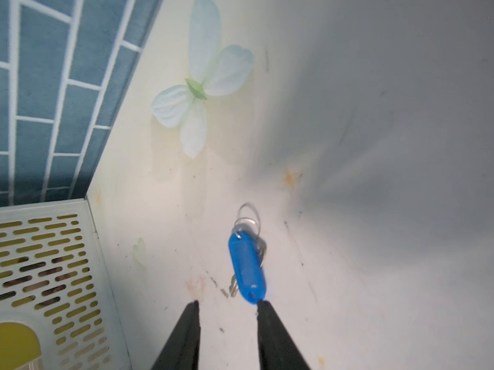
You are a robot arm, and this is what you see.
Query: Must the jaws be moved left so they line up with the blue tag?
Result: No
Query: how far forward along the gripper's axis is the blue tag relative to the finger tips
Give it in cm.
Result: 4.8
